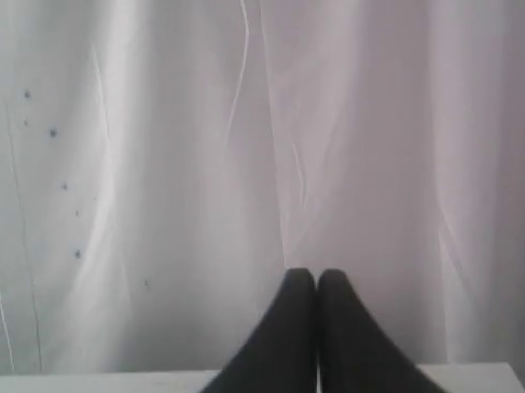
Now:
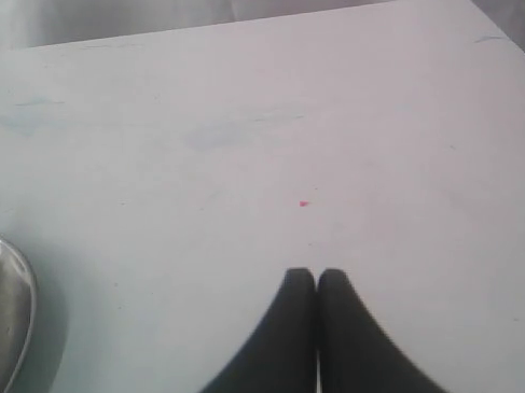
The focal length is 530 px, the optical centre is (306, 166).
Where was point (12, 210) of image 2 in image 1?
out of view
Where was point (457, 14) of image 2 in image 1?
out of view
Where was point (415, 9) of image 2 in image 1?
[462, 378]
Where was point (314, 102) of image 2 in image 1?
out of view
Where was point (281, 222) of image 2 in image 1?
out of view
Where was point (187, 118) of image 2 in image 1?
out of view
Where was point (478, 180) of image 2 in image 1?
out of view
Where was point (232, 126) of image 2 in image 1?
out of view
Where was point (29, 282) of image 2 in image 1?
out of view
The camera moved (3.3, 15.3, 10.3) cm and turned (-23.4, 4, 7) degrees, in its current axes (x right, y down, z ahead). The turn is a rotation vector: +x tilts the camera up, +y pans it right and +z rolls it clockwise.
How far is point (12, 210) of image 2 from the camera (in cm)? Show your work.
Same point in image 1: out of view, so can't triangulate
Estimated depth ≈ 43.2 cm
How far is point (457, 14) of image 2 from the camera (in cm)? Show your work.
Same point in image 1: out of view, so can't triangulate
Estimated depth ≈ 65.9 cm
